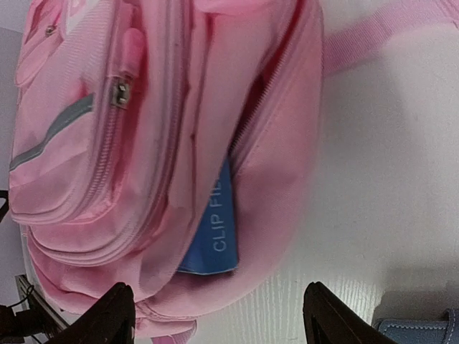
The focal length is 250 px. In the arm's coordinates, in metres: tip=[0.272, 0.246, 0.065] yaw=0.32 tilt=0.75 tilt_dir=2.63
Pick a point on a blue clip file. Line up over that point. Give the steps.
Blue clip file: pixel (211, 229)
Going straight down, the gripper lands at: (278, 260)
Gap right in the picture ≈ -0.026 m
Gap up in the picture ≈ 0.023 m
Picture right, in the arm's axes = (cos(yaw), sin(yaw)) = (cos(0.32), sin(0.32)) = (0.949, 0.315)
Picture up, in the arm's axes = (-sin(yaw), cos(yaw)) = (-0.315, 0.949)
Move = gap right × picture right + gap up × picture up = -0.026 × (0.949, 0.315) + 0.023 × (-0.315, 0.949) = (-0.032, 0.014) m
Target = tip + move = (0.272, 0.246) + (-0.032, 0.014) = (0.240, 0.260) m
Distance to move = √((-0.032)² + 0.014²) = 0.035 m
Lined up before the move (within 0.02 m)? 0.035 ≥ 0.02, so no
